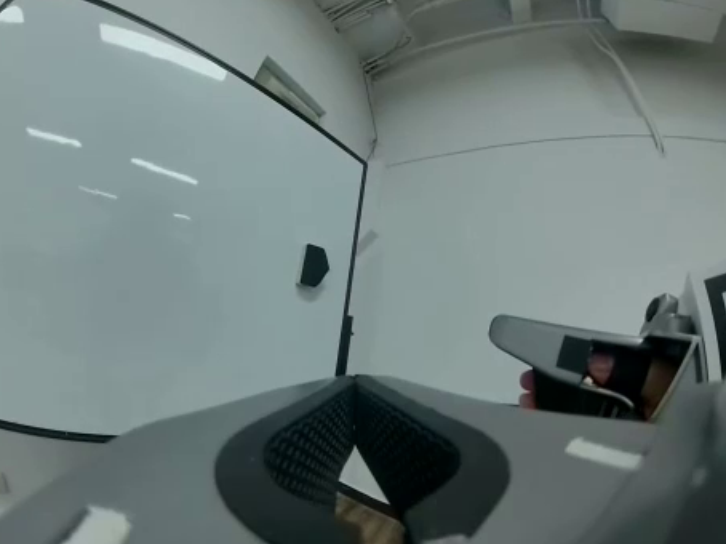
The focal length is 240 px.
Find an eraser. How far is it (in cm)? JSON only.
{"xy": [315, 266], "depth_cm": 64.7}
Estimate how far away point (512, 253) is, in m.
1.064
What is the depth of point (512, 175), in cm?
113.3
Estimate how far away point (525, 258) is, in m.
1.029
